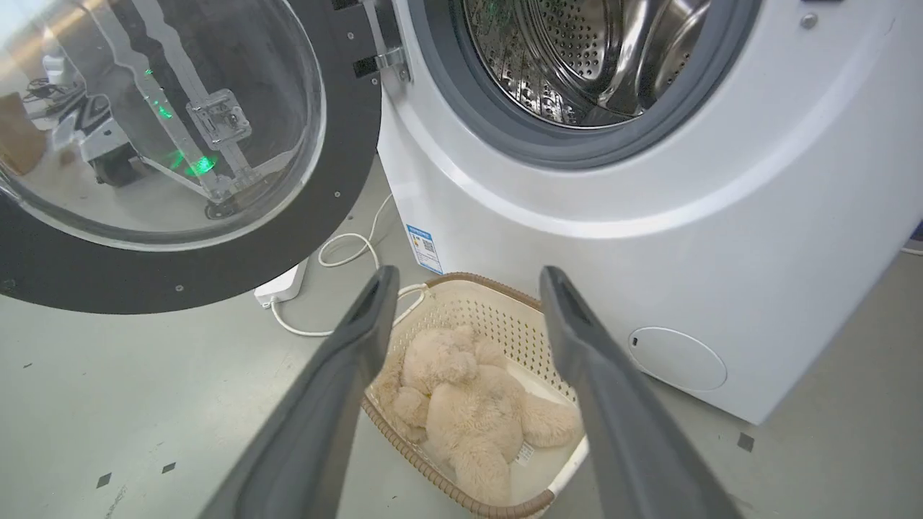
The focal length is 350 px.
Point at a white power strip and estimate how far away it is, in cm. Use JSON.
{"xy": [290, 287], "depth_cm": 79.9}
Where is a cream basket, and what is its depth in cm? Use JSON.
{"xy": [463, 300], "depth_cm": 55.6}
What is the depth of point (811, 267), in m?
0.275
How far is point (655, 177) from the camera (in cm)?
33.7
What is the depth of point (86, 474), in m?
0.560
